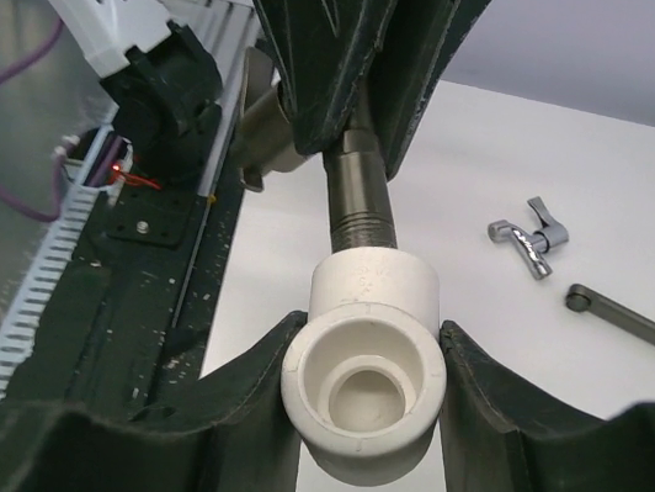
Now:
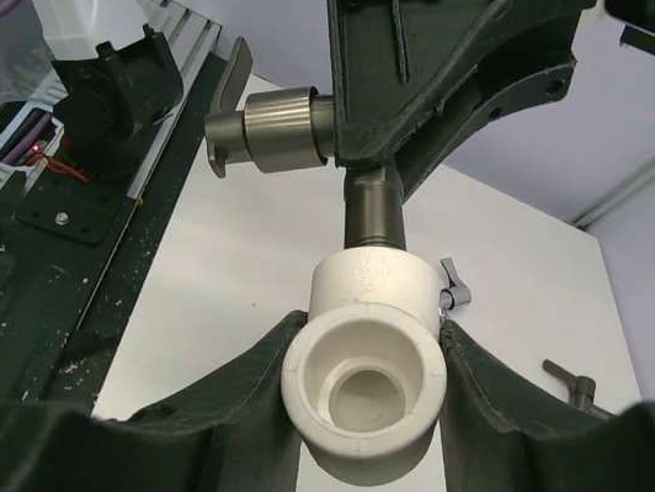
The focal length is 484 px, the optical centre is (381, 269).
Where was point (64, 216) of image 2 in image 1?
[144, 224]
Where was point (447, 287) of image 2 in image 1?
[539, 229]
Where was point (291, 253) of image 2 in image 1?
hidden
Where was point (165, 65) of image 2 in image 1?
[197, 57]
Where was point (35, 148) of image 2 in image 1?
[115, 168]
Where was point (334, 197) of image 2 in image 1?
hidden
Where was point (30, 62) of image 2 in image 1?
[99, 90]
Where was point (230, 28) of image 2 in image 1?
hidden
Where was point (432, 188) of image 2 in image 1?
[510, 125]
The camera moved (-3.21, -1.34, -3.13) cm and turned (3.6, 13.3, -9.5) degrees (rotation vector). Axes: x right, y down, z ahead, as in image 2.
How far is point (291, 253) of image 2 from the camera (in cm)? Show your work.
Match in image 1: hidden, so can't triangulate
Estimated depth ≈ 54.3 cm
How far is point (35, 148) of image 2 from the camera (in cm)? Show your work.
Match in image 1: (115, 168)
Lens distortion: small
With the camera's turn undone = (115, 168) rotated by (-3.6, -13.3, 9.5) degrees = (-27, 126)
Disparity in x = -27 - 35 = -62 px
Pixels from centre = -27 - 381 = -408 px
Depth = (focal length × move right - pixels from centre × move ahead) / disparity = (484 × (-3.21) - (-408) × (-3.13)) / (-62) = (-1553.64 - 1277.04) / (-62) = -2830.68 / (-62) = 45.7 cm
